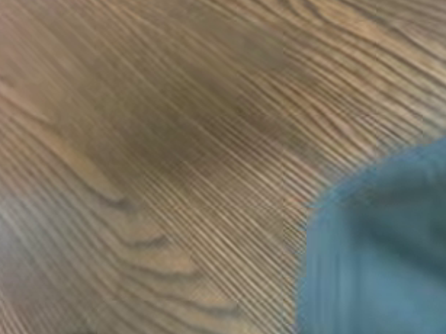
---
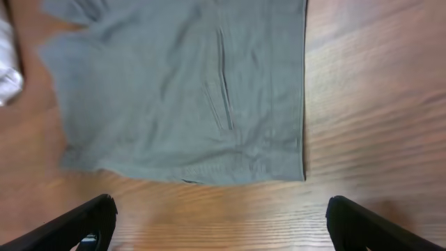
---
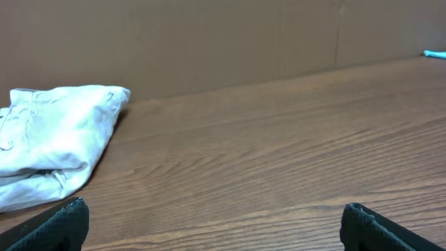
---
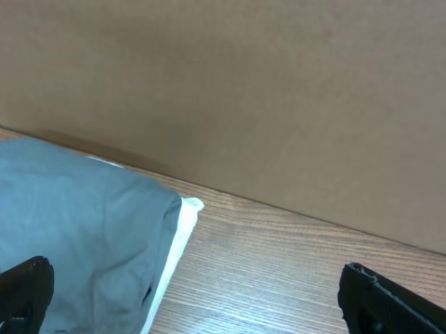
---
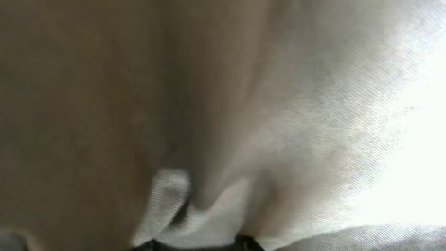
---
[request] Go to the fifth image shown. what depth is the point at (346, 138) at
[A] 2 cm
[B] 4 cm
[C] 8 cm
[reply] [C] 8 cm
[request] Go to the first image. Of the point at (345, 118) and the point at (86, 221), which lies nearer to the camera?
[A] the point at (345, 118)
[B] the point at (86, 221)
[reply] [A] the point at (345, 118)
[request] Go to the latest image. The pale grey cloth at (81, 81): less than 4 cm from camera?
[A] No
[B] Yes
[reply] [A] No
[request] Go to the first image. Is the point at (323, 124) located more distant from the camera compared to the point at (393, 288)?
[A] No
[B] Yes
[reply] [B] Yes
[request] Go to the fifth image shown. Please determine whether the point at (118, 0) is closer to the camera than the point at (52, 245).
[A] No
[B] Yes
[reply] [B] Yes
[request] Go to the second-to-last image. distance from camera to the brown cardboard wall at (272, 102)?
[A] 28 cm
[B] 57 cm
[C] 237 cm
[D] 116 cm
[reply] [A] 28 cm
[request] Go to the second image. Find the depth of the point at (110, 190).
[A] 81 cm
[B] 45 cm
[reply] [B] 45 cm
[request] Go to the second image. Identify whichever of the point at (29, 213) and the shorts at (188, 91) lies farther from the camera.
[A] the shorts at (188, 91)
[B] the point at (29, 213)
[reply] [B] the point at (29, 213)
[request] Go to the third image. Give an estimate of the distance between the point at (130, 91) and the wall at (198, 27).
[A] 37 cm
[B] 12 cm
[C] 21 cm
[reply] [C] 21 cm
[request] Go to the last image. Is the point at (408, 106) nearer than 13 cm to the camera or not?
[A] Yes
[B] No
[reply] [A] Yes
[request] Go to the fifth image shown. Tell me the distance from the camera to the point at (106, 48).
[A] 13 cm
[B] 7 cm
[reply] [B] 7 cm
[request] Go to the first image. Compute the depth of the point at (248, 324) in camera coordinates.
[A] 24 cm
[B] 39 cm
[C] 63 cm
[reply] [A] 24 cm
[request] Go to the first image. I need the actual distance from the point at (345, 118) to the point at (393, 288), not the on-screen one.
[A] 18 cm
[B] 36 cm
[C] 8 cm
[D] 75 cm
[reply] [C] 8 cm
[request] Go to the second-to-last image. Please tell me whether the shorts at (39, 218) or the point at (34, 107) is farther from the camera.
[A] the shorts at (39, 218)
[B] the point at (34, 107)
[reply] [B] the point at (34, 107)
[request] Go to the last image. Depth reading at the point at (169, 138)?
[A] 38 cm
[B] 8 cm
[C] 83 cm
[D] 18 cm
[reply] [B] 8 cm
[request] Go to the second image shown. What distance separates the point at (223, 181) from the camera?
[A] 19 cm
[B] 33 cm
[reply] [B] 33 cm
